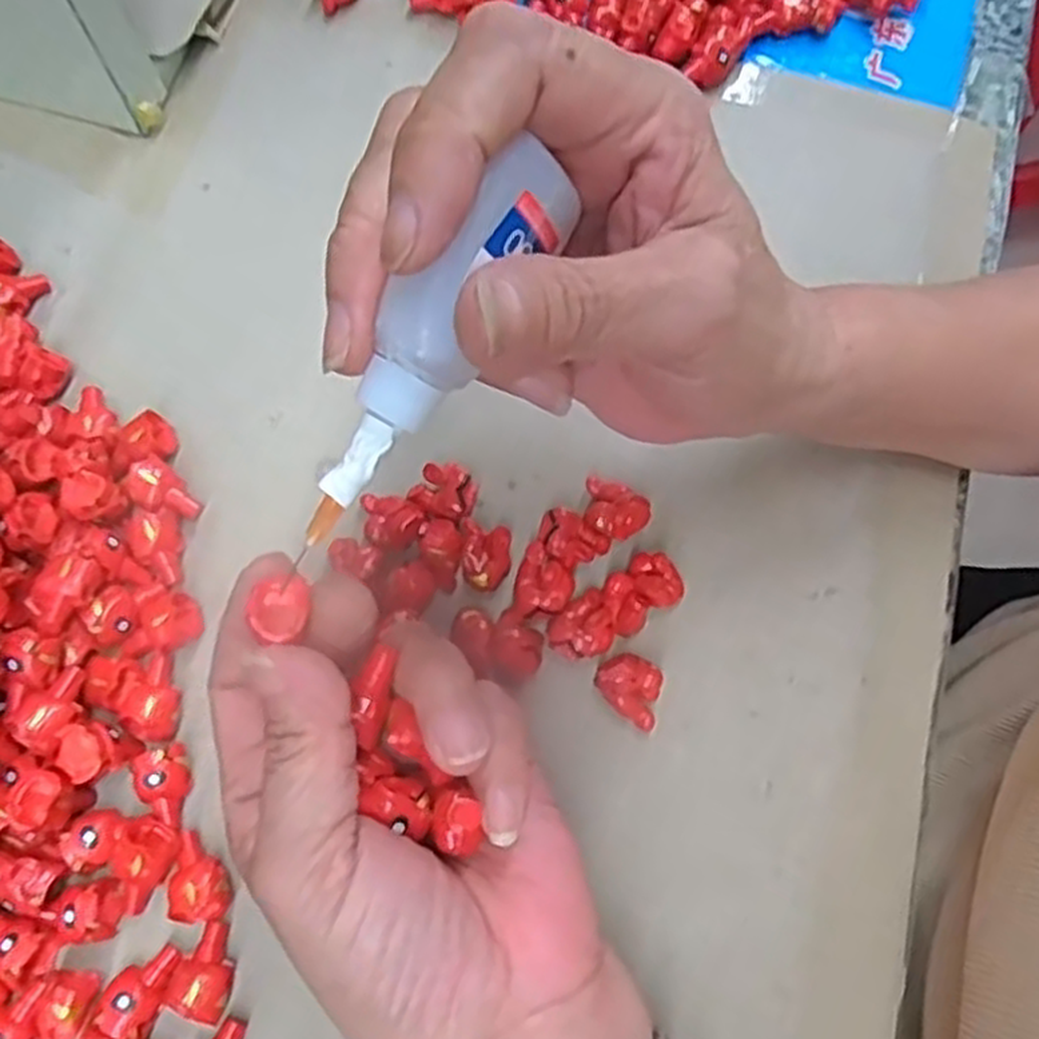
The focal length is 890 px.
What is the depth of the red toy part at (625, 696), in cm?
28.3
